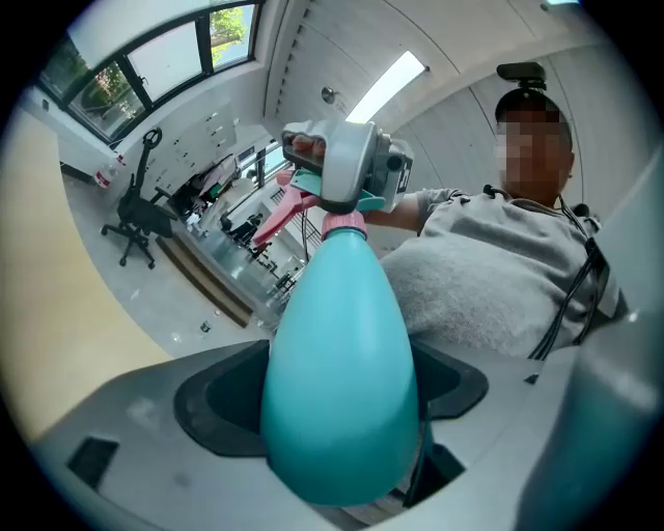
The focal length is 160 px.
Given pixel (260, 136) and pixel (419, 169), return the one farther from the camera.
Answer: pixel (260, 136)
Given pixel (230, 178) and pixel (214, 284), return the one farther from the camera.
Answer: pixel (230, 178)
Given pixel (275, 129) and pixel (205, 281), return the one farther from the camera.
Answer: pixel (275, 129)
How far does the camera sit from pixel (246, 155)? Report lengths in m. Number only.
Answer: 3.16
Could you work out the distance between pixel (230, 178) and pixel (260, 136)? Report lengths in m. Number only.
Answer: 1.32
